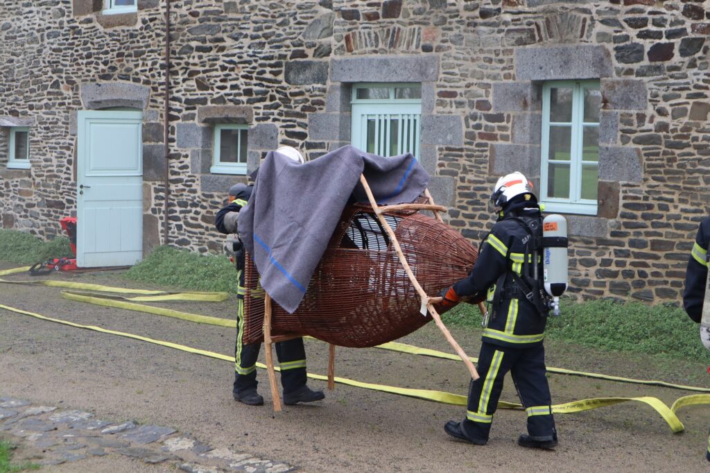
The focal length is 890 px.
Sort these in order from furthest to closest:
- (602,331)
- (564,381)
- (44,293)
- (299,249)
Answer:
(44,293) > (602,331) > (564,381) > (299,249)

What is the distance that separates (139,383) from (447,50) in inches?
214

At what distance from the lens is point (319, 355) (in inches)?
323

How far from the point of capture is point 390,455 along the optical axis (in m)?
5.28

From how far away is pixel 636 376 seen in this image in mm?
7508

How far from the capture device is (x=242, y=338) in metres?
6.30

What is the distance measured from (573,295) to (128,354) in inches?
181

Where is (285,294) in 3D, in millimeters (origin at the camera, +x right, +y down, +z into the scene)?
(-436, 362, 5582)

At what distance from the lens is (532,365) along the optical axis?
5461mm

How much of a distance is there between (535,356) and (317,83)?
6.71 meters

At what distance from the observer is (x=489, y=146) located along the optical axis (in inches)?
395

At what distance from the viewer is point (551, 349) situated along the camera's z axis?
27.9 feet

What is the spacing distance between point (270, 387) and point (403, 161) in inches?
74.6

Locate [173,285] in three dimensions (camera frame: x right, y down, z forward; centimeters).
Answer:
(-247, 67, 1216)

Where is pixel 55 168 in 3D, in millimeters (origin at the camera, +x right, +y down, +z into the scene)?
(-5022, -1146, 14969)

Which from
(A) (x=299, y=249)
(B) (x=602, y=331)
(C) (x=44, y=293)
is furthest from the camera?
(C) (x=44, y=293)

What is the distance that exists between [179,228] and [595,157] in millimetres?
6307

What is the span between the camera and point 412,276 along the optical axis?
5.29 m

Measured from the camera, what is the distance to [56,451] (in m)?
5.26

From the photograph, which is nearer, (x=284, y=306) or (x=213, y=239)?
(x=284, y=306)

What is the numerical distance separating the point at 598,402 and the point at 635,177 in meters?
3.64

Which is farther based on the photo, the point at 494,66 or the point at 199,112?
the point at 199,112

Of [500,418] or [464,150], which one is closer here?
[500,418]
